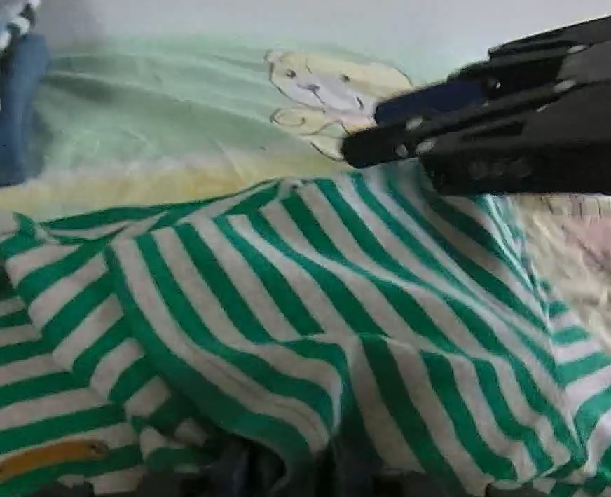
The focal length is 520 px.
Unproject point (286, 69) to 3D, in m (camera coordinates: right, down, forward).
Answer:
(-0.016, -0.165, 0.456)

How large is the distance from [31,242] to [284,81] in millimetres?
293

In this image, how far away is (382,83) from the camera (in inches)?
18.53

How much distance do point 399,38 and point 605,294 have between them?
42.2cm

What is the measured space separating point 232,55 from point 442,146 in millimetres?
349

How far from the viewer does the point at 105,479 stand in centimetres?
14.7

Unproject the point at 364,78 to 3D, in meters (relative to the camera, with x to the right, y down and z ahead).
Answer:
(0.055, -0.162, 0.473)

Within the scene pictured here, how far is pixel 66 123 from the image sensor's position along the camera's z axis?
0.332 m

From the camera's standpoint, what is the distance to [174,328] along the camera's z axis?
156mm

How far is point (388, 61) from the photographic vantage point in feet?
1.725

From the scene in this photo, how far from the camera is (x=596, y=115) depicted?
0.418ft

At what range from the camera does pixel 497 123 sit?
15.6 centimetres

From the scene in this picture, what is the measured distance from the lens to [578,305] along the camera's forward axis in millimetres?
263

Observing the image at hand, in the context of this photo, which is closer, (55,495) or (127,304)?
(55,495)

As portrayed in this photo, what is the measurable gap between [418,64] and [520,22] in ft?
0.698

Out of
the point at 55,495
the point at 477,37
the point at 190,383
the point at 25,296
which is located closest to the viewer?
the point at 55,495

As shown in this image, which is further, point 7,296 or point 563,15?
point 563,15

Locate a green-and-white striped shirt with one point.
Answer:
(216, 318)

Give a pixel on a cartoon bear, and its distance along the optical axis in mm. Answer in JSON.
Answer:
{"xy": [321, 87], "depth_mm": 439}
